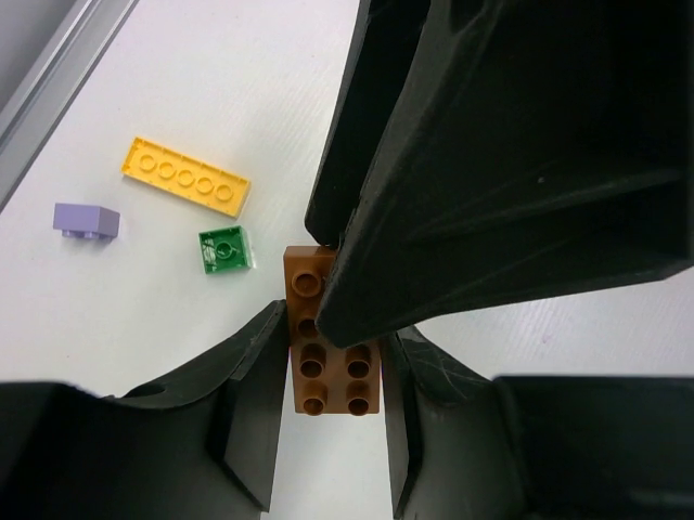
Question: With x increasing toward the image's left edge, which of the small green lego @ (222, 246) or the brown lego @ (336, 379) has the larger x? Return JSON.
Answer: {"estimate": "the small green lego"}

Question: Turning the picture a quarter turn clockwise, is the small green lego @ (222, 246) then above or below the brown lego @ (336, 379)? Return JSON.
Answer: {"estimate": "above"}

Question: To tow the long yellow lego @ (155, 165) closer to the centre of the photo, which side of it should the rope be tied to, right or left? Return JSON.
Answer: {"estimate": "right"}

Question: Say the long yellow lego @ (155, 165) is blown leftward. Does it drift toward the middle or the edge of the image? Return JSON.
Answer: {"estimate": "the edge"}

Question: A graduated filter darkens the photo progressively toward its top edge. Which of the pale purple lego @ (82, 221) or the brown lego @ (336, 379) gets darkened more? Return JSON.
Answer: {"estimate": "the pale purple lego"}

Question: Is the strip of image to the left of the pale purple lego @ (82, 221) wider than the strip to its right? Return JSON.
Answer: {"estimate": "no"}

